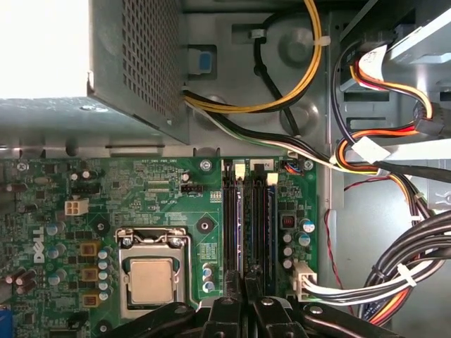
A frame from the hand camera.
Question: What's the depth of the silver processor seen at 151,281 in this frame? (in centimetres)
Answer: About 19 centimetres.

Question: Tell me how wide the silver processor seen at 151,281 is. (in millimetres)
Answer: About 31 millimetres.

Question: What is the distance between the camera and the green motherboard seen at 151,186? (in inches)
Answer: About 8 inches.

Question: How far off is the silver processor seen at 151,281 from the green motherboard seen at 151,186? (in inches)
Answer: About 3 inches.

